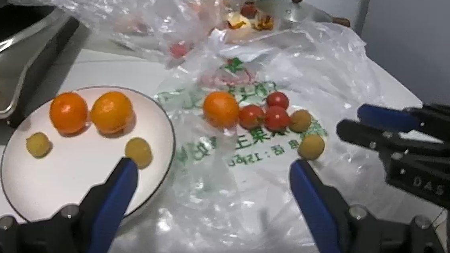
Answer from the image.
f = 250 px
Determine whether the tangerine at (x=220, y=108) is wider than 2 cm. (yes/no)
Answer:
yes
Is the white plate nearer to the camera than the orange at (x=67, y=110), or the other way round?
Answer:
white plate
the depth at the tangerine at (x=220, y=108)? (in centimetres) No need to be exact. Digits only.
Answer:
25
